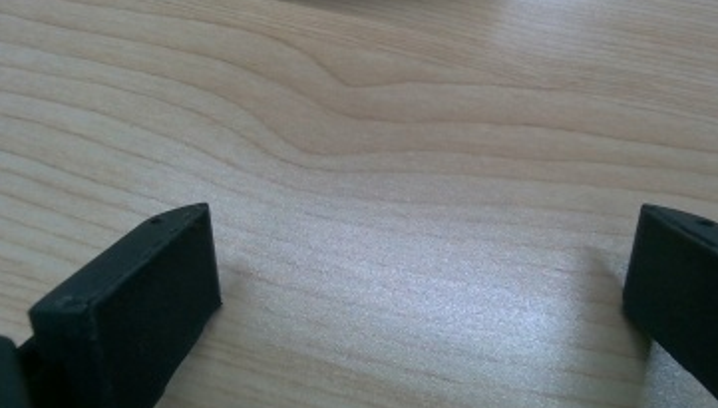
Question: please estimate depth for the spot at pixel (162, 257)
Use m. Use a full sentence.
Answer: The spot at pixel (162, 257) lies at roughly 0.07 m from the camera.

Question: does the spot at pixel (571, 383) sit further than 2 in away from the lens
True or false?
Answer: true

